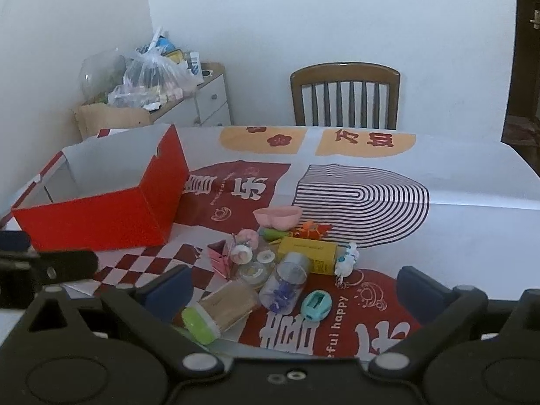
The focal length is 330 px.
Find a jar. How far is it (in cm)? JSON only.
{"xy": [281, 293], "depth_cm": 35.4}
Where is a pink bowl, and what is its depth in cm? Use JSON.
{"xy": [283, 218], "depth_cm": 43.9}
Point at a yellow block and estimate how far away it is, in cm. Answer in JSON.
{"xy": [322, 252], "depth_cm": 38.7}
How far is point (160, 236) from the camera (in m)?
0.439
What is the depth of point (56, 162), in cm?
52.2
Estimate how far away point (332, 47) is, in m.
1.231
